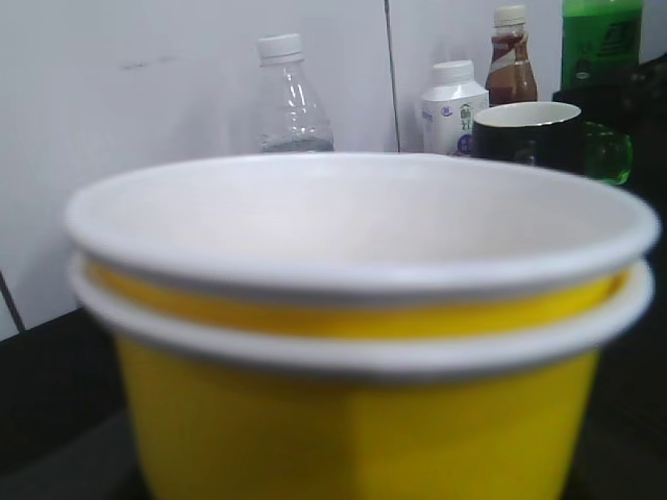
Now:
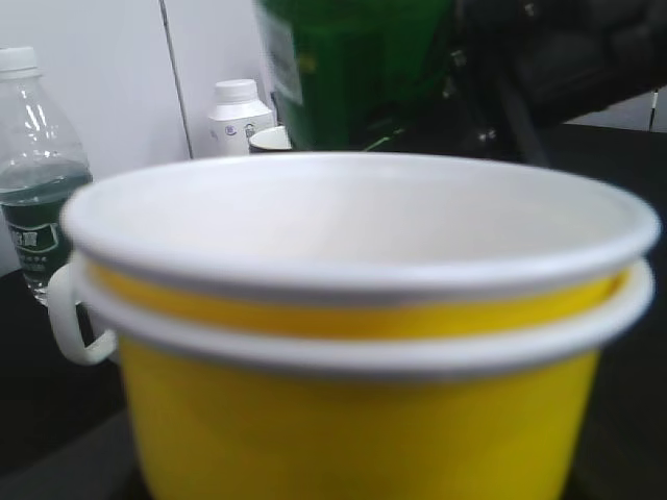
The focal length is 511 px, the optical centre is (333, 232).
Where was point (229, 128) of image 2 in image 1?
[446, 109]
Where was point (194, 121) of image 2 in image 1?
[403, 103]
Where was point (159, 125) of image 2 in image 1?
[373, 107]
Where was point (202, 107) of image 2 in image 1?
[415, 90]
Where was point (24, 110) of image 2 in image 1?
[288, 91]
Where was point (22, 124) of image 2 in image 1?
[286, 103]
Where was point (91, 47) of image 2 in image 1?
[326, 35]
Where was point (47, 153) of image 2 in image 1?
[303, 129]
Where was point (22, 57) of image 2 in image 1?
[291, 44]
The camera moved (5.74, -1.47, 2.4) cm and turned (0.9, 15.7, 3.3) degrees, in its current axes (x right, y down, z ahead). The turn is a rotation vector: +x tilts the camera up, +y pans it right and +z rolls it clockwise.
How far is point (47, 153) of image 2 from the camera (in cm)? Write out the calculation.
Same point in image 1: (303, 129)
Lens distortion: small
Corrected for the turn = (303, 129) rotated by (-0.9, -15.7, -3.3) degrees = (151, 138)
Parallax in x = 151 - 47 = 104 px
Pixels from centre = 151 - 333 = -182 px
Depth = (focal length * move right - pixels from centre * move ahead) / parallax = (511 * 5.74 - (-182) * 2.4) / 104 = (2933.14 - (-436.8)) / 104 = 3369.94 / 104 = 32.4 cm
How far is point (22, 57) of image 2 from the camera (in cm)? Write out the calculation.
Same point in image 1: (291, 44)
Lens distortion: small
Corrected for the turn = (291, 44) rotated by (-0.9, -15.7, -3.3) degrees = (132, 48)
Parallax in x = 132 - 22 = 110 px
Pixels from centre = 132 - 333 = -201 px
Depth = (focal length * move right - pixels from centre * move ahead) / parallax = (511 * 5.74 - (-201) * 2.4) / 110 = (2933.14 - (-482.4)) / 110 = 3415.54 / 110 = 31.1 cm
